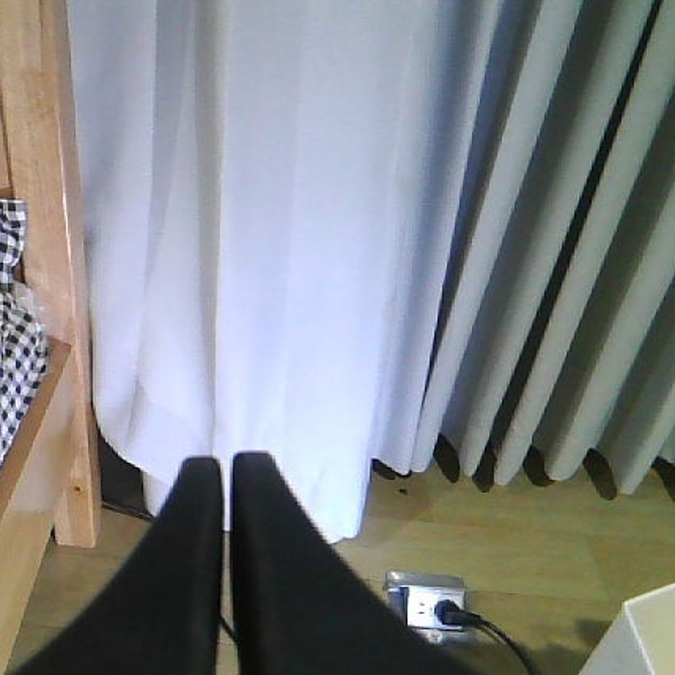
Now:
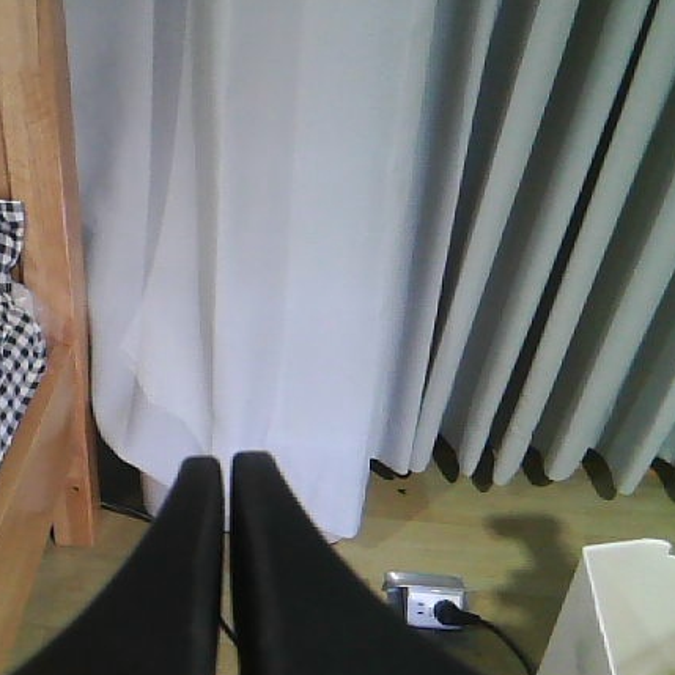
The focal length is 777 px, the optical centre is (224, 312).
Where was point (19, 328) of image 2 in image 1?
[21, 327]
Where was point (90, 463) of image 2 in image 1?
[91, 463]
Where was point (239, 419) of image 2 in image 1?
[241, 419]
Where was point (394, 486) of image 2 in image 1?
[395, 486]
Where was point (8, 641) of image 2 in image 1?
[9, 640]
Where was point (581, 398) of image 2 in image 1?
[583, 399]
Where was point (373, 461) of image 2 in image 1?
[374, 461]
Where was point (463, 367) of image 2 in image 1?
[465, 367]
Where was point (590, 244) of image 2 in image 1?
[593, 244]
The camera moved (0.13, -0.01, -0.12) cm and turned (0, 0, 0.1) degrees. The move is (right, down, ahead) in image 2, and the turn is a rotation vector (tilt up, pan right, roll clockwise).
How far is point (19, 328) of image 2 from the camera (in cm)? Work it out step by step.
Same point in image 1: (21, 327)
Lens distortion: small
Without the rotation = (21, 327) rotated by (0, 0, -0.1) degrees = (21, 327)
Disparity in x = 21 - 19 = 2 px, too small to triangulate
Depth by eye: about 87.8 cm
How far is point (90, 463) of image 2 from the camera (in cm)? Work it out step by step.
Same point in image 1: (91, 463)
Lens distortion: small
Without the rotation = (91, 463) rotated by (0, 0, -0.1) degrees = (91, 463)
Disparity in x = 91 - 90 = 1 px, too small to triangulate
Depth by eye: about 114.6 cm
